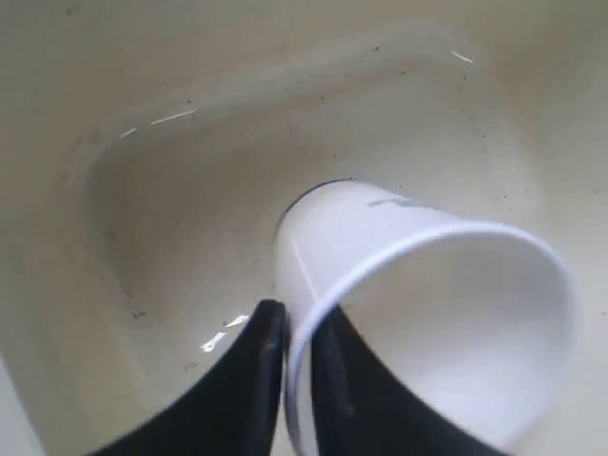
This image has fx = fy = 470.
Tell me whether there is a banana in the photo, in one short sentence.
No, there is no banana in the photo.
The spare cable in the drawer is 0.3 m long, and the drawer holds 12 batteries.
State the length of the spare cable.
0.3 m
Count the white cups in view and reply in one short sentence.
There is one white cup in view.
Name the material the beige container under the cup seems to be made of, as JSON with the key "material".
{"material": "plastic"}
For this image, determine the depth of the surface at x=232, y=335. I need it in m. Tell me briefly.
Approximately 0.22 m.
